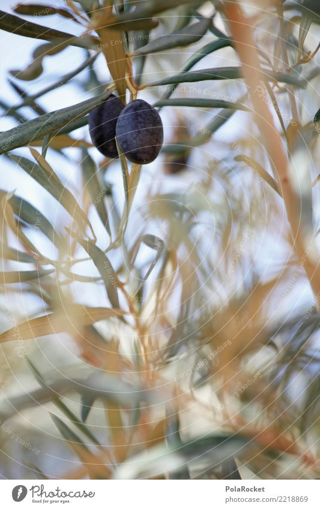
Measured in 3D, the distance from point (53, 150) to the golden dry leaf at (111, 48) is 6.1 centimetres.
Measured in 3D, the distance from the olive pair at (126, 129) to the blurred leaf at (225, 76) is 4.7 centimetres.
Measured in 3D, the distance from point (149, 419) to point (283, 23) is 15.3 centimetres.
